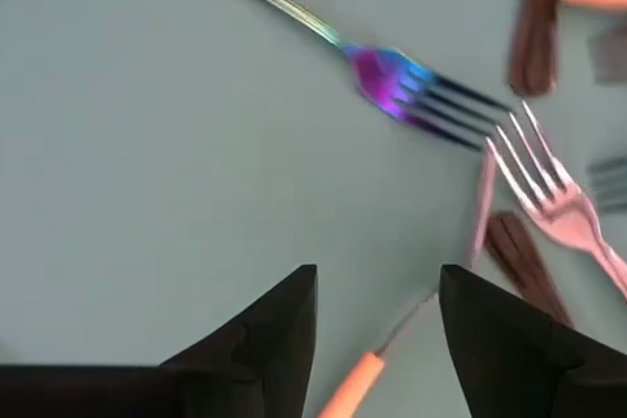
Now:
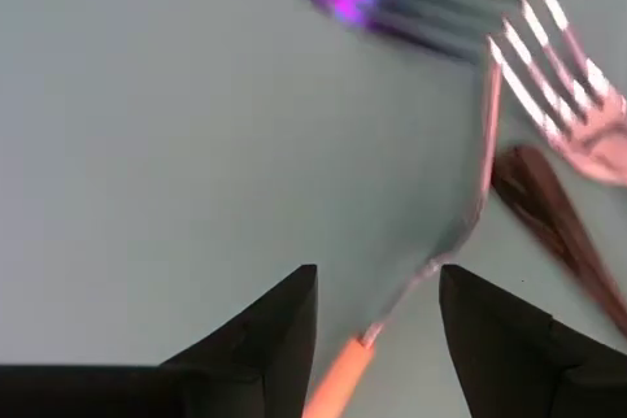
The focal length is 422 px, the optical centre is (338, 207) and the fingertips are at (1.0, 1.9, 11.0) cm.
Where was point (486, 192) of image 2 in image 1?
[479, 245]
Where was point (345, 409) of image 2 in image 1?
[356, 411]
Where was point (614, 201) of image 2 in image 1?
[572, 262]
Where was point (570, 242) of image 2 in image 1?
[539, 292]
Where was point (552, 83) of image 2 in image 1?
[529, 170]
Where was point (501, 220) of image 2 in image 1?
[488, 268]
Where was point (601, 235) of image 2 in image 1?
[563, 287]
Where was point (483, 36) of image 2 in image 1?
[482, 133]
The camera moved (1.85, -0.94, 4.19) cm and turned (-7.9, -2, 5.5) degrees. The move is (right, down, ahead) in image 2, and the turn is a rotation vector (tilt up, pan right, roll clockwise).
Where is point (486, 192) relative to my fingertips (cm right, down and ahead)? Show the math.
Same point in image 1: (479, 245)
Lens distortion: small
Corrected for the turn = (479, 245) rotated by (7.9, 2, -5.5) degrees = (496, 172)
Disparity in y = 172 - 192 = -20 px
Pixels from centre = 172 - 207 = -35 px
Depth = (focal length * move down - pixels from centre * move ahead) / disparity = (422 * (-0.94) - (-35) * 4.19) / (-20) = (-396.68 - (-146.65)) / (-20) = -250.03 / (-20) = 12.5 cm
Right of the camera = (x - centre x) * depth / focal length = (486 - 338) * 12.5 / 422 = 4.4 cm
Down from the camera = (y - centre y) * depth / focal length = (192 - 207) * 12.5 / 422 = -0.4 cm
Offset = (right, down, depth) - fingertips = (4.4, -0.4, 12.5) - (1.0, 1.9, 11.0) = (3.4, -2.3, 1.5) cm
Would closing now pinch that exact spot? no
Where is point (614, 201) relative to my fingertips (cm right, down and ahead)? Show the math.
Same point in image 1: (572, 262)
Lens distortion: small
Corrected for the turn = (572, 262) rotated by (7.9, 2, -5.5) degrees = (592, 180)
Disparity in x = 592 - 614 = -22 px
Pixels from centre = 592 - 338 = 254 px
Depth = (focal length * move right - pixels from centre * move ahead) / disparity = (422 * 1.85 - 254 * 4.19) / (-22) = (780.7 - 1064.26) / (-22) = -283.56 / (-22) = 12.9 cm
Right of the camera = (x - centre x) * depth / focal length = (614 - 338) * 12.9 / 422 = 8.4 cm
Down from the camera = (y - centre y) * depth / focal length = (201 - 207) * 12.9 / 422 = -0.2 cm
Offset = (right, down, depth) - fingertips = (8.4, -0.2, 12.9) - (1.0, 1.9, 11.0) = (7.4, -2.1, 1.9) cm
Would closing now pinch that exact spot? no
